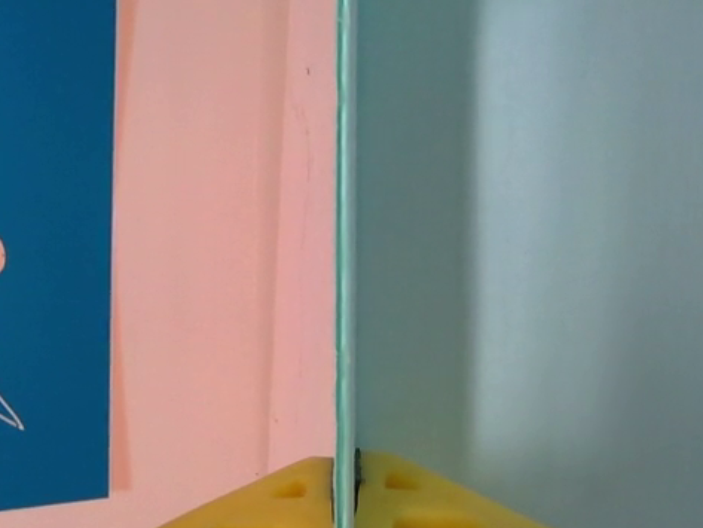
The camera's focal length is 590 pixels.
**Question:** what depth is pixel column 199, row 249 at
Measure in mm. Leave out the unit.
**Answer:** 459

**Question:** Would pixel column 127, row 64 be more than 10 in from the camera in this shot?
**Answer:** Yes.

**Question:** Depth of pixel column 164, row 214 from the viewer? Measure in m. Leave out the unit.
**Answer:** 0.446

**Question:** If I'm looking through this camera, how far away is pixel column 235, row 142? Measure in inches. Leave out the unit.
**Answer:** 18.2

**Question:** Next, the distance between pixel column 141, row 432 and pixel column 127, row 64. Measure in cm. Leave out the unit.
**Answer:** 28.1

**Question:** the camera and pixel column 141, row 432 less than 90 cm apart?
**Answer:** Yes.

